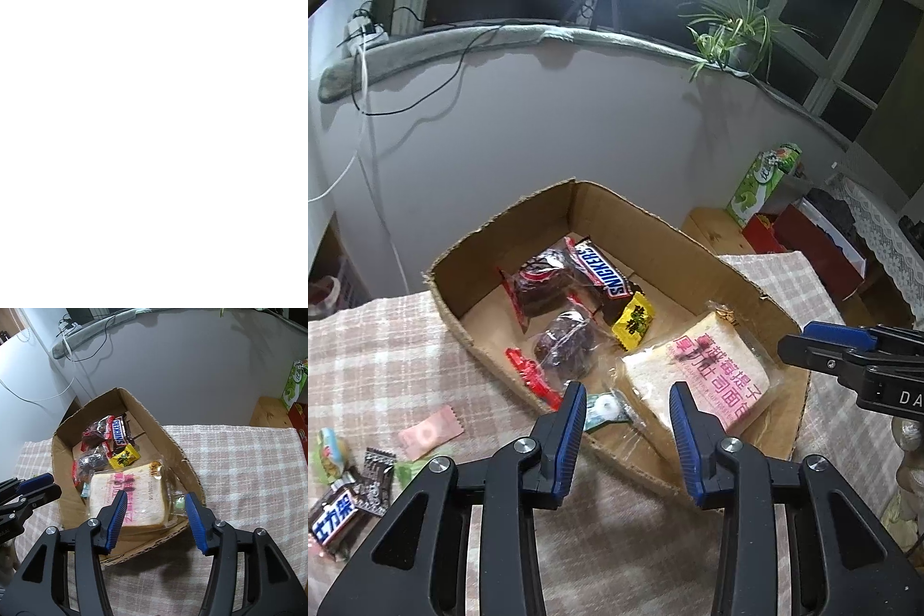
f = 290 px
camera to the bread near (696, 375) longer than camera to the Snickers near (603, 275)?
nope

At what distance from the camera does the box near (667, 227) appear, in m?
0.238 metres

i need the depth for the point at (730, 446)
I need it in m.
0.073 metres

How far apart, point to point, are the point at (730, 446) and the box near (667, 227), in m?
0.198 metres

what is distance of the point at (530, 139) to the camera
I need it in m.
0.495 metres

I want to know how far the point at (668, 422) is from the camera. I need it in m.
0.167 metres

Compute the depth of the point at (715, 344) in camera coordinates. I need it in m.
0.206 metres

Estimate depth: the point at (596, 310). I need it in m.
0.238 metres

